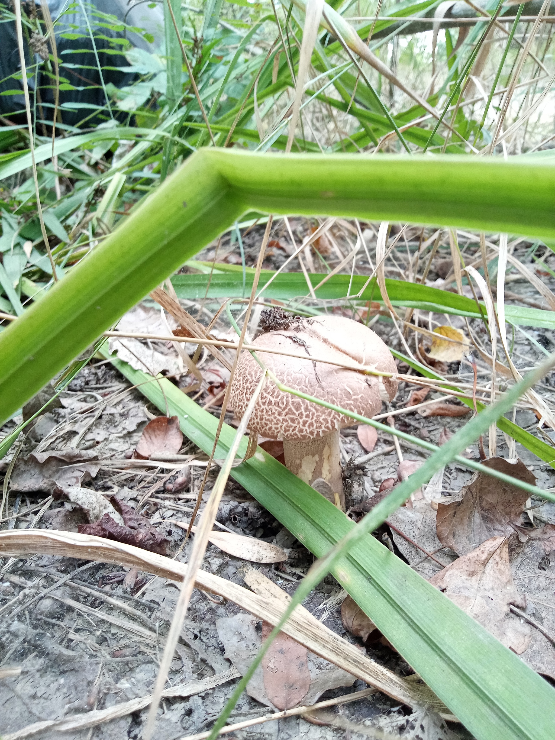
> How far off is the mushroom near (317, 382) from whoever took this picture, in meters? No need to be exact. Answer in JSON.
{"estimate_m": 0.19}
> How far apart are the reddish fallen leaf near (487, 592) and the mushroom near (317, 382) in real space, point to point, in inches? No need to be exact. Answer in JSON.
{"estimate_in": 3}
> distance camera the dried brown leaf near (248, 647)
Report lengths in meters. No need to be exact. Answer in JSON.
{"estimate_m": 0.17}
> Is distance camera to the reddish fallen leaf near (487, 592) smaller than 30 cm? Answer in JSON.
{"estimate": true}
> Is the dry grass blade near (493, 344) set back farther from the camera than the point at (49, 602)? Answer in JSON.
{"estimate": true}
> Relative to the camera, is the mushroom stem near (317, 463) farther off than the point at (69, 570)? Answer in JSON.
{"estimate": true}
